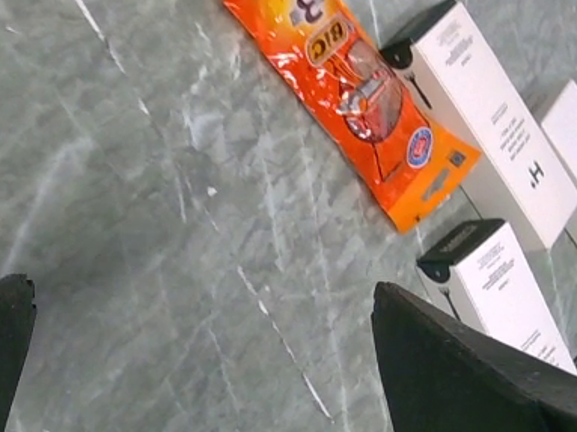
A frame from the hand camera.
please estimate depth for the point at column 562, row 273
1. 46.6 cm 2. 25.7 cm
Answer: 1. 46.6 cm
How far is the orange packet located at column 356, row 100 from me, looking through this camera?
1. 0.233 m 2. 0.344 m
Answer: 2. 0.344 m
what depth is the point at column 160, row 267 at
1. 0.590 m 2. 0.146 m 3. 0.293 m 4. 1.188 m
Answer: 3. 0.293 m
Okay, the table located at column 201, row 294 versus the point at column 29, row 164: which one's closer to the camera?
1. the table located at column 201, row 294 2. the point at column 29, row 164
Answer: 2. the point at column 29, row 164
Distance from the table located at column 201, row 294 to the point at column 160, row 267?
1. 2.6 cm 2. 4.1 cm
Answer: 1. 2.6 cm
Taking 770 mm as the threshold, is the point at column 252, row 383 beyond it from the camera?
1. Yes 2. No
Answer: 2. No
